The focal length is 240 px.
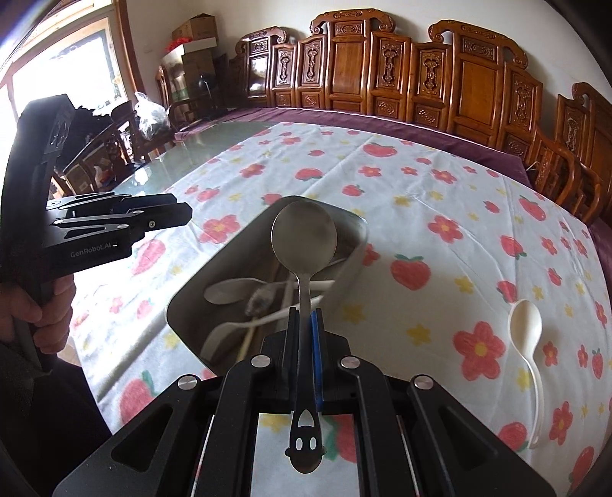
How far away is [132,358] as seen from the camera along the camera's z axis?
21.1 centimetres

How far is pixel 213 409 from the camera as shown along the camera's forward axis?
65mm

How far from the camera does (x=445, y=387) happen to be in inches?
6.53

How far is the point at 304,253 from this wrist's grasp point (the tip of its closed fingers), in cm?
4.3

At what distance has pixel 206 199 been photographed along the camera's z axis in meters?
0.414

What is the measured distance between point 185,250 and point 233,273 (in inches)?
4.69

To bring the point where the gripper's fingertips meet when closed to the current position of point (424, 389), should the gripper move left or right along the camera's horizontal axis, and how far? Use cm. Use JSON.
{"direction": "right", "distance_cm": 3.9}

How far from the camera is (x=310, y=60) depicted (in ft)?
3.470

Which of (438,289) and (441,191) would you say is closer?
(438,289)

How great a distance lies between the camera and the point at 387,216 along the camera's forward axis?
0.327m

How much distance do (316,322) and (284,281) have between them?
139mm

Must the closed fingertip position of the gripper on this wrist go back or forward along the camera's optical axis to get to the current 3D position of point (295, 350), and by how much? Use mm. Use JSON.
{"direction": "back", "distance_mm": 39}

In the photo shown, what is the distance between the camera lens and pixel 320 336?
0.317ft

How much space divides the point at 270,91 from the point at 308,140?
3.883 feet

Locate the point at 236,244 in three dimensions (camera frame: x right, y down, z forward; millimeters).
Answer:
(-75, -15, 253)

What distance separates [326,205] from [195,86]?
73.56 inches

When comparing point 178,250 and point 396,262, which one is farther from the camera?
point 178,250

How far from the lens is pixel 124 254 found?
102 millimetres

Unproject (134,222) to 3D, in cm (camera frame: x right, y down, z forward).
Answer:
(-10.9, -2.3, 12.1)

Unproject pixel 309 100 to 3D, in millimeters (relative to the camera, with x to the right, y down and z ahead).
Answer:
(29, -971, 1222)

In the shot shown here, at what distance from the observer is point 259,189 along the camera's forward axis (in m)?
0.409

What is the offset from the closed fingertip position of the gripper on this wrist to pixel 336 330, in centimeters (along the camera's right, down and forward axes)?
(3.1, 3.4, 9.4)

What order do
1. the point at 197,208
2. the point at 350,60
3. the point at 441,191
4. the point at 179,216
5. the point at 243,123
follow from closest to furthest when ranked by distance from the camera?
1. the point at 179,216
2. the point at 441,191
3. the point at 197,208
4. the point at 243,123
5. the point at 350,60

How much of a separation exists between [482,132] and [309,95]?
3.315 ft

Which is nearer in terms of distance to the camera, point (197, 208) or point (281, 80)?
point (197, 208)

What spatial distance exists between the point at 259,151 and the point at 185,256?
1.143 ft

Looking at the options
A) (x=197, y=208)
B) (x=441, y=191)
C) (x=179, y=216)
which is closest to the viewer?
(x=179, y=216)
